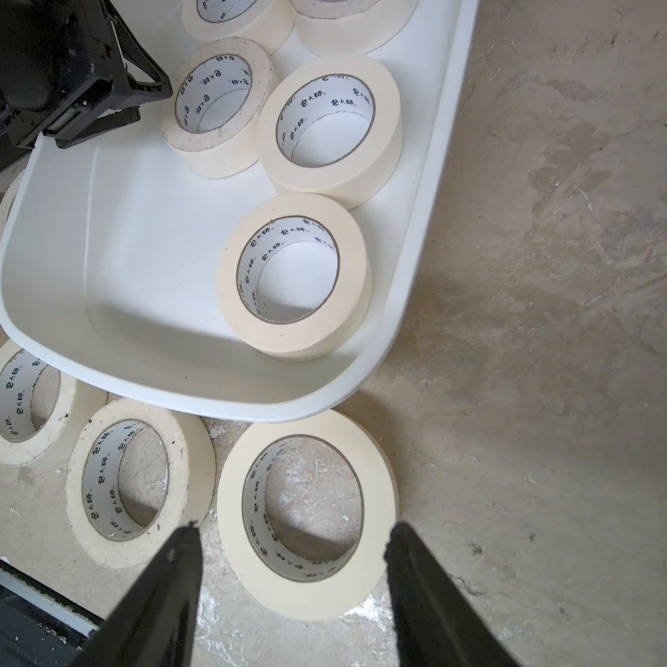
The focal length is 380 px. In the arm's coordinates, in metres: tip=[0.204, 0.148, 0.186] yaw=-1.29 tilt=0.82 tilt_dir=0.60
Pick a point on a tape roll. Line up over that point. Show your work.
Tape roll: pixel (308, 589)
Spot straight below the gripper: (368, 496)
Offset right in the picture ~ -0.038 m
Offset up in the picture ~ -0.049 m
Picture right, in the arm's axes = (cos(yaw), sin(yaw)) = (cos(-1.29), sin(-1.29)) = (0.277, -0.961)
Picture up, in the arm's axes = (-sin(yaw), cos(yaw)) = (0.961, 0.277)
Move = offset right * picture right + offset up * picture up = -0.038 * (0.277, -0.961) + (-0.049) * (0.961, 0.277) = (-0.058, 0.023) m
Goal = tip + move = (0.204, 0.148) + (-0.058, 0.023) = (0.146, 0.171) m
Distance to move = sqrt((-0.058)**2 + 0.023**2) = 0.062 m
Lined up already (within 0.02 m)? 0.062 >= 0.02, so no
